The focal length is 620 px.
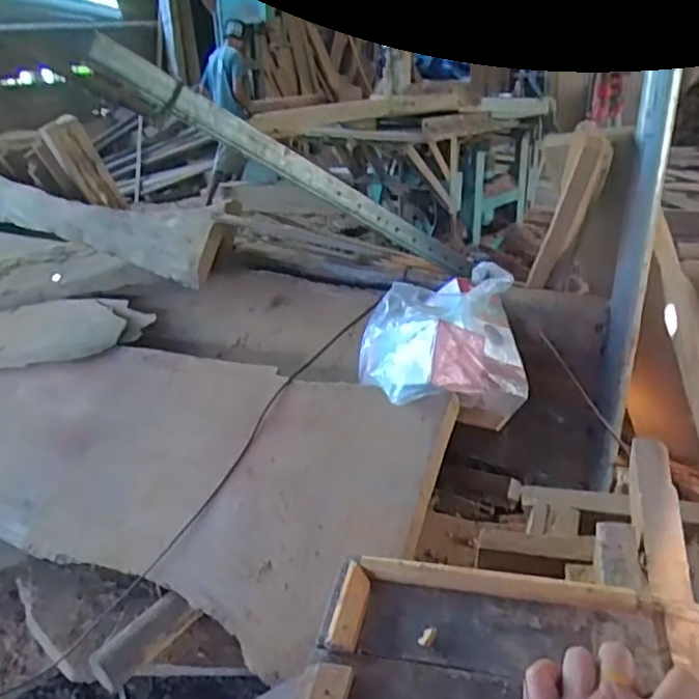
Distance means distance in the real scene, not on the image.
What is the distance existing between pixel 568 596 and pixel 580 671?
0.104 metres

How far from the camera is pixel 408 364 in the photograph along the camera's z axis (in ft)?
3.709

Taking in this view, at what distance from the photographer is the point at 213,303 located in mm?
1621

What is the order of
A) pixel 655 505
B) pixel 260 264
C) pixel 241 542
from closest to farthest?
1. pixel 655 505
2. pixel 241 542
3. pixel 260 264

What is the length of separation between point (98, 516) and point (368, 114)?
6.604 ft

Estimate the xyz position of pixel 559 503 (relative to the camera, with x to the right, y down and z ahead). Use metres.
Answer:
(0.260, 0.191, 0.774)

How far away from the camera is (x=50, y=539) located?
1.282 meters

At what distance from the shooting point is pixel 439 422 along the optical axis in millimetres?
1097

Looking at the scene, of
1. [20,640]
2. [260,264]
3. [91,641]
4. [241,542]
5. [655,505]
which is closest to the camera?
[655,505]

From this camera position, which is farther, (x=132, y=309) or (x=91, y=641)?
(x=132, y=309)

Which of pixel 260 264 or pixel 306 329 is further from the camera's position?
pixel 260 264

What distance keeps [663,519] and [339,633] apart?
32.2cm

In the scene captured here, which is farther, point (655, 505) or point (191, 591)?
point (191, 591)

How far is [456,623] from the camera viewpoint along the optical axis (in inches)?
19.10

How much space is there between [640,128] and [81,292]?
60.85 inches

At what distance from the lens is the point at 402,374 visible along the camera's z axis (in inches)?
44.29

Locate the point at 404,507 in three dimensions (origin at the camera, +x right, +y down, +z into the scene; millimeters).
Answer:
(93, 265, 1047)

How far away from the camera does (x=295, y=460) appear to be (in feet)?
3.713

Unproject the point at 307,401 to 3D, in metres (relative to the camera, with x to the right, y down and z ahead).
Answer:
(-0.081, 0.100, 1.199)

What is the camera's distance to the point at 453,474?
161.5 centimetres

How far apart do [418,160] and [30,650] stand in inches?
89.25

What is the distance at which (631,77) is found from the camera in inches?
51.73

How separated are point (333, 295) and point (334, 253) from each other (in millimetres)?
165
